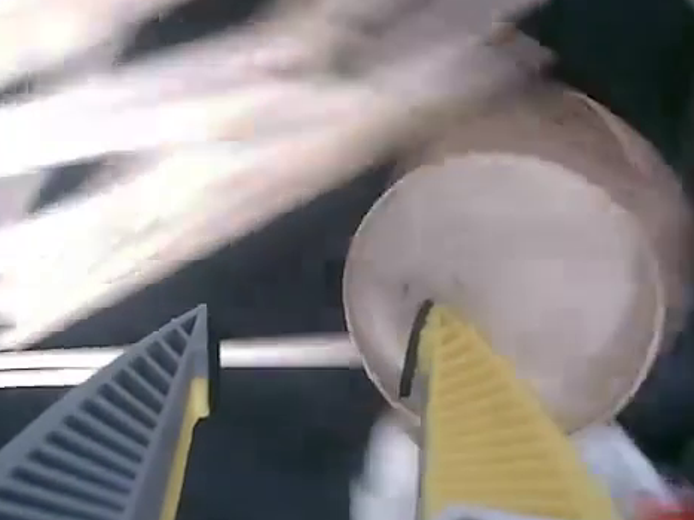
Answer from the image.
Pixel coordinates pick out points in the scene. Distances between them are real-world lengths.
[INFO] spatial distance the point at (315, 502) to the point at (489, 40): 0.164m.
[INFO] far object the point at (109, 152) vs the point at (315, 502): The point at (315, 502).
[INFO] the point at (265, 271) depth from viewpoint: 0.216m.
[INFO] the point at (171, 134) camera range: 0.200m.
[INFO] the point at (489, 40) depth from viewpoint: 0.194m.
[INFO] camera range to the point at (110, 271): 0.215m.
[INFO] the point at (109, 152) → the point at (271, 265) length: 0.062m.
